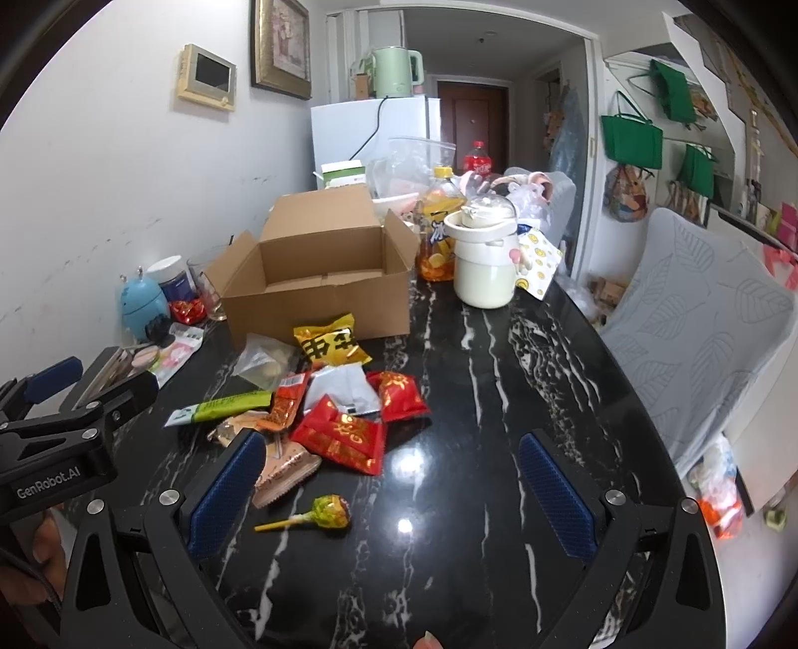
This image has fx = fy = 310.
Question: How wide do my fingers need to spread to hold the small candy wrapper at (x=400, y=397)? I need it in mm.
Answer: 36 millimeters

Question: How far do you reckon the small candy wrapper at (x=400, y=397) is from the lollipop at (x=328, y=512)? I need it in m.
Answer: 0.12 meters

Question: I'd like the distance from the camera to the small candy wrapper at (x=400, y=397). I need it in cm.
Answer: 27 centimeters

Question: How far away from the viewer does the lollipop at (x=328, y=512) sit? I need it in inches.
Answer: 7 inches

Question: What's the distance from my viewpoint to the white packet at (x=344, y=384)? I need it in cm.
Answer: 29 centimeters

